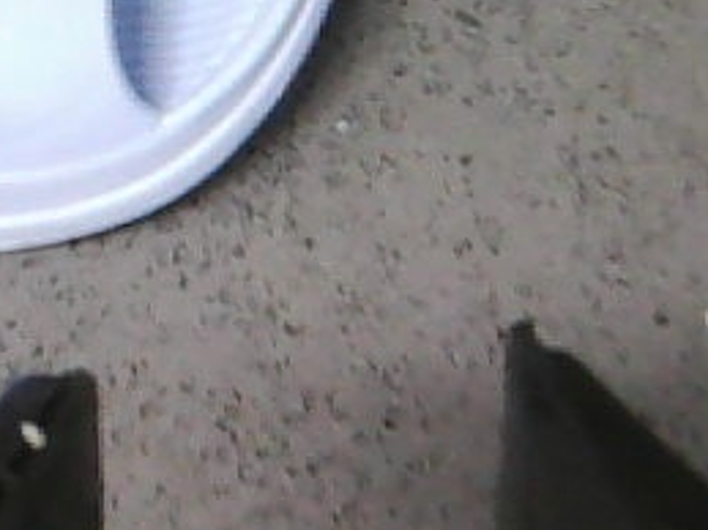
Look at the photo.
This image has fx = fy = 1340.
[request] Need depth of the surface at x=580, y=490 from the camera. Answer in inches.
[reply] 3.7 in
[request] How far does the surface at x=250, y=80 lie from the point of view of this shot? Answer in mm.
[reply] 263 mm
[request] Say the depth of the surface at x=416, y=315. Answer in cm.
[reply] 27.0 cm
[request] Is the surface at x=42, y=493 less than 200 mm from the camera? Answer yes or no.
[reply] Yes
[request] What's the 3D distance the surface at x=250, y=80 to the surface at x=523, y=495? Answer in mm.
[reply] 165 mm
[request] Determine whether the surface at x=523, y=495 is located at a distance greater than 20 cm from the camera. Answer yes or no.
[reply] No
